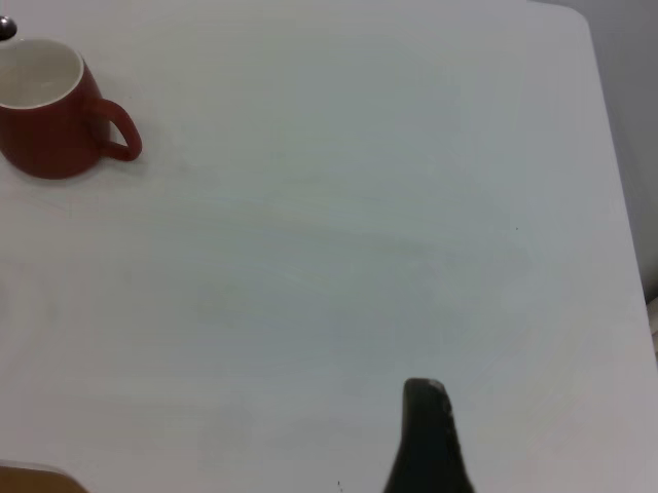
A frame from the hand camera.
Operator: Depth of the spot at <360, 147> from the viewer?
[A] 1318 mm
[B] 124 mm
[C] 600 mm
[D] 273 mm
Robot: [C]
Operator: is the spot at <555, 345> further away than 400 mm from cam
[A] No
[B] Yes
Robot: [B]
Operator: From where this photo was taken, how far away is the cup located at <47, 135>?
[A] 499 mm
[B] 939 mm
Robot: [A]
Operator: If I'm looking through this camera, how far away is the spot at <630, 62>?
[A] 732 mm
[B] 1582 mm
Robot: [A]
